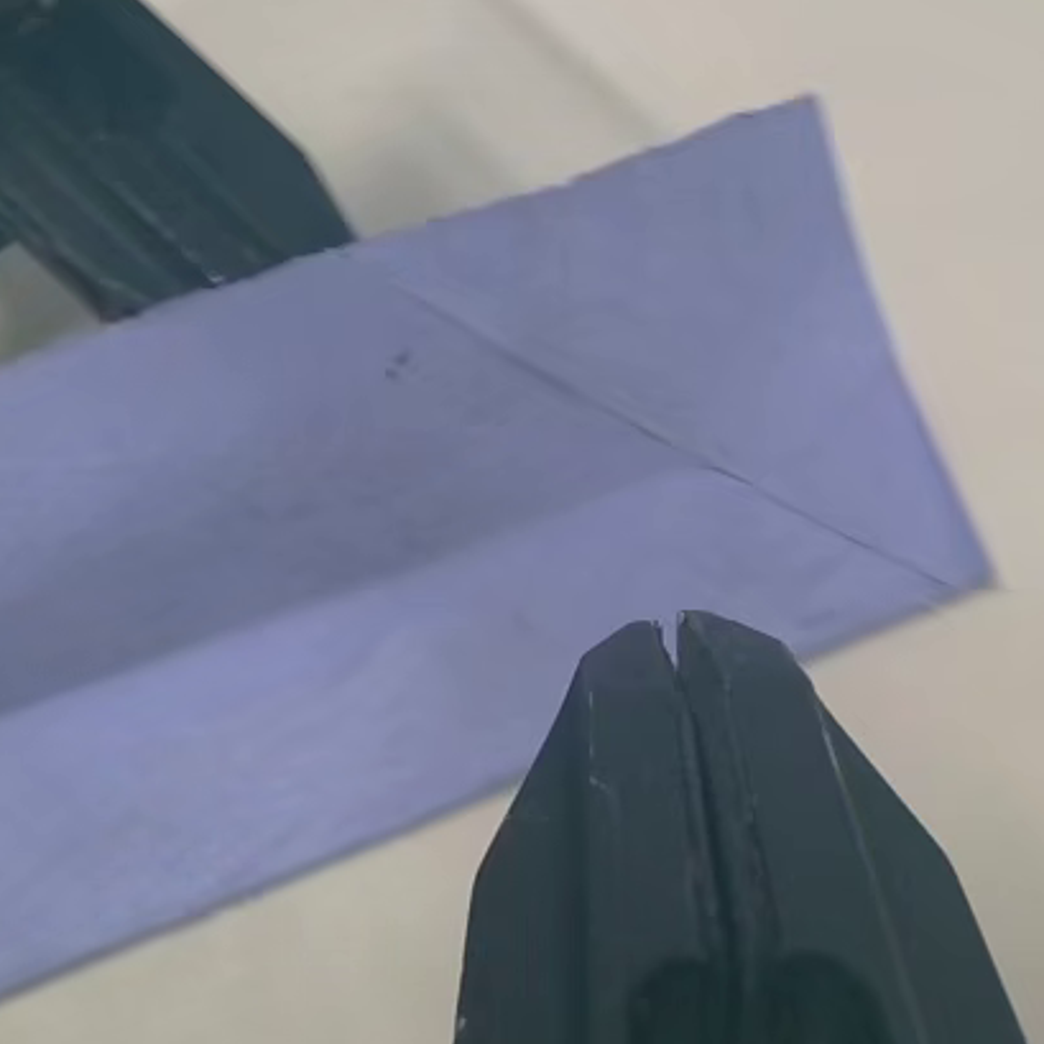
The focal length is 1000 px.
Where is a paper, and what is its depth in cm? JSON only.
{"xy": [172, 606], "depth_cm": 12.4}
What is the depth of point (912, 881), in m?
0.064
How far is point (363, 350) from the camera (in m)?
0.113
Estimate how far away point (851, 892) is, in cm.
6.1
